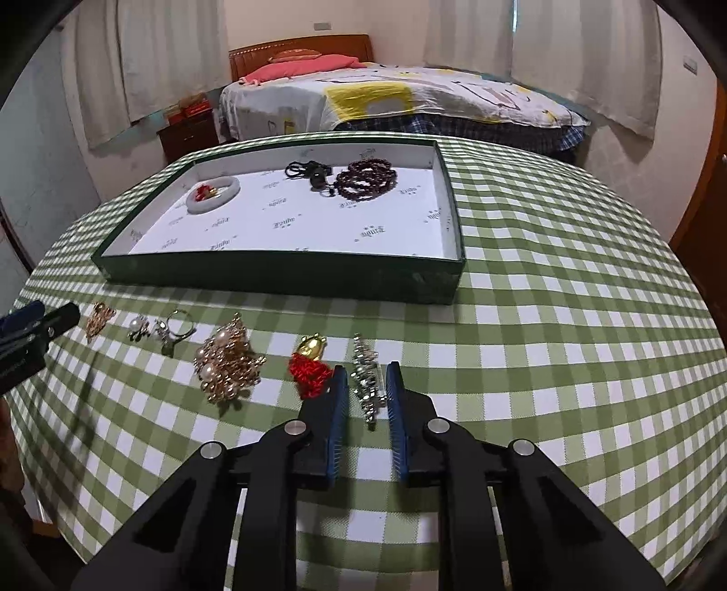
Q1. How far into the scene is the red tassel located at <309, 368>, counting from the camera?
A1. About 126 mm.

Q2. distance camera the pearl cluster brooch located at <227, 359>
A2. About 127 mm.

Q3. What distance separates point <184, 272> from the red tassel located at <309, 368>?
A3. About 123 mm.

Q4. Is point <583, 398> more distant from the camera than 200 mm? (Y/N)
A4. N.

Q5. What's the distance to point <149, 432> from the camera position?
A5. About 110 mm.

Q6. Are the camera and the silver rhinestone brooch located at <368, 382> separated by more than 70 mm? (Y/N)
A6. Y.

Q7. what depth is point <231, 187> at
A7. About 270 mm.

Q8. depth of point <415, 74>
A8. About 906 mm.

